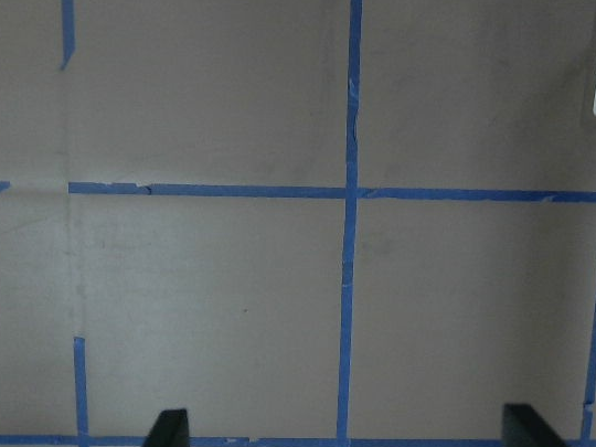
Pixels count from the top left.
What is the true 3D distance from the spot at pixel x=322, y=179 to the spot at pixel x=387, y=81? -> 102 mm or so.
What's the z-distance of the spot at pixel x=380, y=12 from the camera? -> About 439 mm.
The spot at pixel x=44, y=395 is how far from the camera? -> Looks like 480 mm.
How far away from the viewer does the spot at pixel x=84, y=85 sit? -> I'd estimate 444 mm.
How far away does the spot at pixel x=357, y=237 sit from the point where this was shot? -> 464 mm or so.
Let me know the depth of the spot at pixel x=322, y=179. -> Somewhere near 457 mm.
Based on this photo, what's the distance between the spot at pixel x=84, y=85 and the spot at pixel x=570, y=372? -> Just about 515 mm.
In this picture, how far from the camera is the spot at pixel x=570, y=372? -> That's 483 mm.
